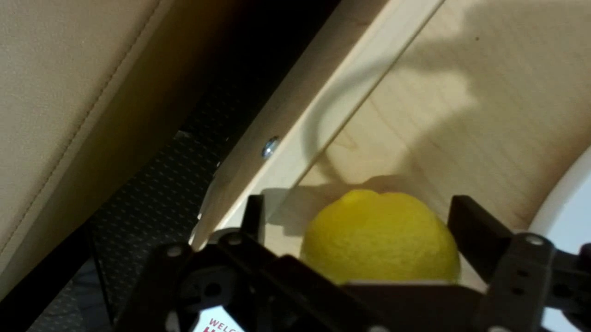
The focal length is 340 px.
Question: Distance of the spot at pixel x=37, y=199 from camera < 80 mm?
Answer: No

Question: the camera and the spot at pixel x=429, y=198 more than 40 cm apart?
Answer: No

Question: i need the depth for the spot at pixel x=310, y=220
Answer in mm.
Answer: 169

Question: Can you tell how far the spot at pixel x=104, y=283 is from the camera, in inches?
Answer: 38.0

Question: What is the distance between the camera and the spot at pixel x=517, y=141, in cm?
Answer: 16.4

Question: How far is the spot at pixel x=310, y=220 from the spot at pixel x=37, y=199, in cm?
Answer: 16.6

